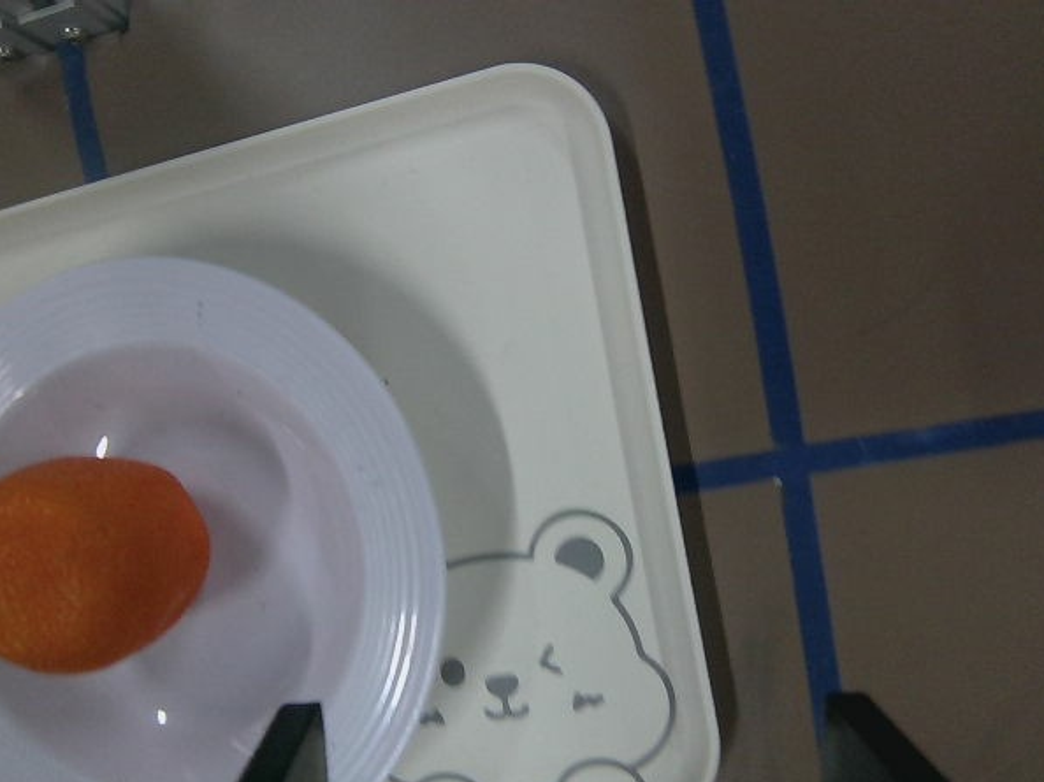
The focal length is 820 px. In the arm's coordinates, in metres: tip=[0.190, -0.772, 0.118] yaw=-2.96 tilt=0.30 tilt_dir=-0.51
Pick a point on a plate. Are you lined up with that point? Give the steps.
Plate: at (185, 368)
Going straight down, the gripper lands at: (628, 619)
Gap right in the image ≈ -0.146 m
Gap up in the image ≈ 0.088 m
Image right, in the arm's axes = (cos(yaw), sin(yaw)) = (cos(-2.96), sin(-2.96)) = (-0.984, -0.181)
Image up, in the arm's axes = (-sin(yaw), cos(yaw)) = (0.181, -0.984)
Move = gap right × image right + gap up × image up = -0.146 × (-0.984, -0.181) + 0.088 × (0.181, -0.984) = (0.160, -0.060) m
Target = tip + move = (0.190, -0.772) + (0.160, -0.060) = (0.350, -0.832) m
Length of the move = √(0.160² + (-0.060)²) = 0.171 m
Lined up (within 0.02 m)? 0.171 ≥ 0.02, so no
